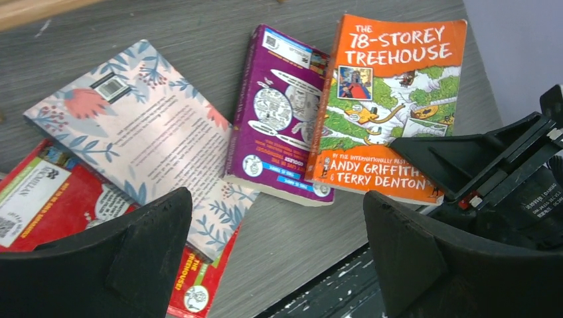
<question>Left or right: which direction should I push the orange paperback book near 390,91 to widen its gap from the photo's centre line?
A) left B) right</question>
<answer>B</answer>
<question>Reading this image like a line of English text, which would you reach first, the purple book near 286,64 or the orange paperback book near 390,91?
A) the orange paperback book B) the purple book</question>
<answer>B</answer>
